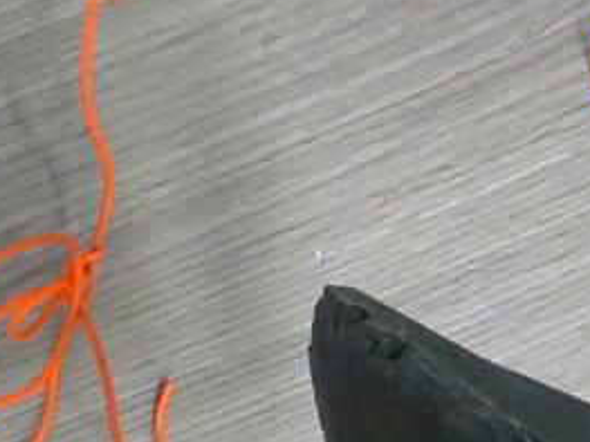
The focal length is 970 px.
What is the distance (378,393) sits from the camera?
0.409 ft

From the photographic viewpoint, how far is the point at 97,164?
0.725 ft

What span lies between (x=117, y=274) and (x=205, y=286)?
20 millimetres

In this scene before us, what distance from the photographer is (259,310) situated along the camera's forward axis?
9.10 inches

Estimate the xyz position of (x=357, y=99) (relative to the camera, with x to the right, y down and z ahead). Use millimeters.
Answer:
(13, -28, 234)

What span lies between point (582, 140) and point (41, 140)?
0.126 meters

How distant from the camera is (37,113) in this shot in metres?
0.217

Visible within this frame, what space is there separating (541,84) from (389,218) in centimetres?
4.7

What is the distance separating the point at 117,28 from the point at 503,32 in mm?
90

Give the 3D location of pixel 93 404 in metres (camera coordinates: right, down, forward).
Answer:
(-0.047, 0.043, 0.224)

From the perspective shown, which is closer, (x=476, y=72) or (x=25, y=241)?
(x=25, y=241)

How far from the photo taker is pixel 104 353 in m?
0.223

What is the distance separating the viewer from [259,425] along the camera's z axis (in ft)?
0.762

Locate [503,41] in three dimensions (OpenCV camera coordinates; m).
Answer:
(0.046, -0.042, 0.241)

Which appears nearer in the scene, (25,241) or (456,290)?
(25,241)

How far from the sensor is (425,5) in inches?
9.29

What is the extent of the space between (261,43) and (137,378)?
0.272ft

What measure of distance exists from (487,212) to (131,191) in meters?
0.083

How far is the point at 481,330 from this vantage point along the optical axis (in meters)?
0.243

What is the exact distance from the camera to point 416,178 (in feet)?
0.780
